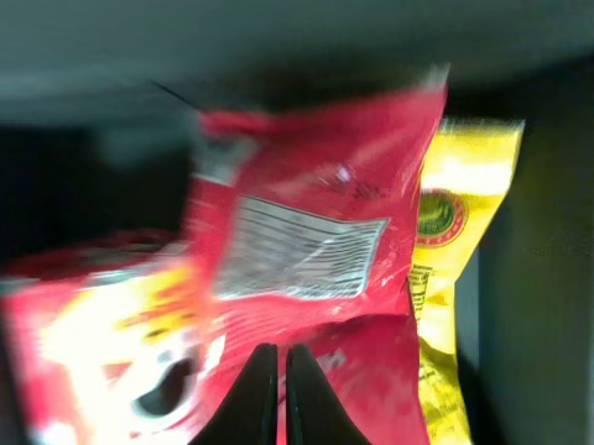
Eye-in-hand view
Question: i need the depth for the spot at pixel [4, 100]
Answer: ~12.2 cm.

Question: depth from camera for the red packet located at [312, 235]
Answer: ~12.5 cm.

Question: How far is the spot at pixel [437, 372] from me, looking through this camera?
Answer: ~18.8 cm.

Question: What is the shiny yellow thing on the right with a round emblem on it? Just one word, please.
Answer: Packet

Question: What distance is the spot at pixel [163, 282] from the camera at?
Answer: ~12.5 cm.

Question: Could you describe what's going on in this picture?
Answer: Several shiny, colourful packets sit together between dark surfaces, and the view is rather blurry. Mostly red and yellow wrapping is visible, with a pale printed patch on the one in the middle. Two dark gripper tips poke in from the bottom edge.

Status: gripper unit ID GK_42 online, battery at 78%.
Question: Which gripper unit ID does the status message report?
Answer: The status message reports gripper unit ID GK_42.

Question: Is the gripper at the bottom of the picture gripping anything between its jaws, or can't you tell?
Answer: I can't tell for sure, because the dark jaws overlap the items behind them in this view.

